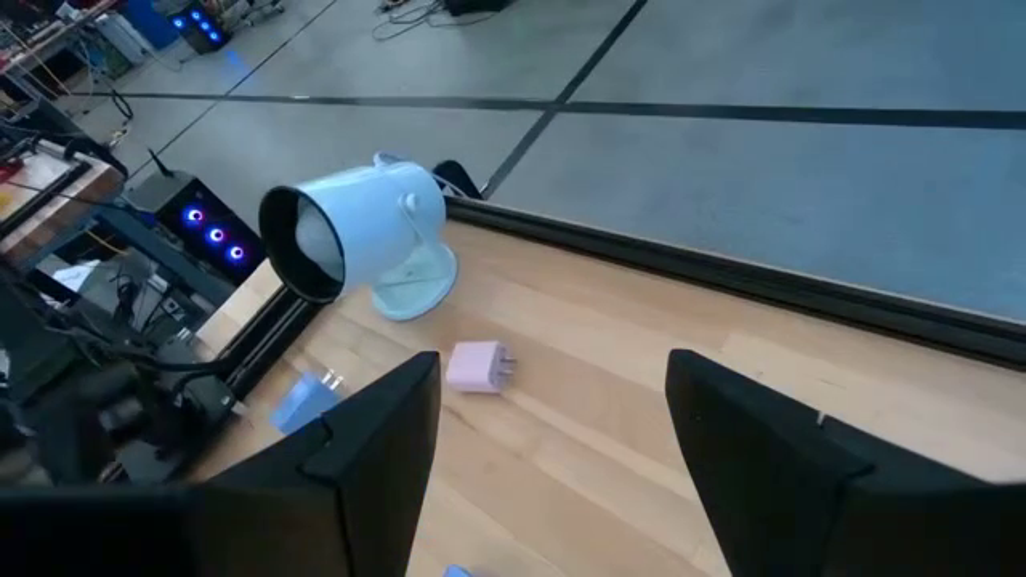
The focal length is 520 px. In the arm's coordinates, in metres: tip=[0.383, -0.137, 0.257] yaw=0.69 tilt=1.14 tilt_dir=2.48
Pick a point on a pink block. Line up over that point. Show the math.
Pink block: pixel (478, 366)
Spot straight below the gripper: below the image
Gap right in the image ≈ -0.153 m
Gap up in the image ≈ 0.187 m
Image right, in the arm's axes = (cos(yaw), sin(yaw)) = (cos(0.69), sin(0.69)) = (0.771, 0.637)
Image up, in the arm's axes = (-sin(yaw), cos(yaw)) = (-0.637, 0.771)
Move = gap right × image right + gap up × image up = -0.153 × (0.771, 0.637) + 0.187 × (-0.637, 0.771) = (-0.237, 0.047) m
Goal = tip + move = (0.383, -0.137) + (-0.237, 0.047) = (0.146, -0.090) m
Distance to move = √((-0.237)² + 0.047²) = 0.242 m
Lined up to begin with (within 0.02 m)? 0.242 ≥ 0.02, so no
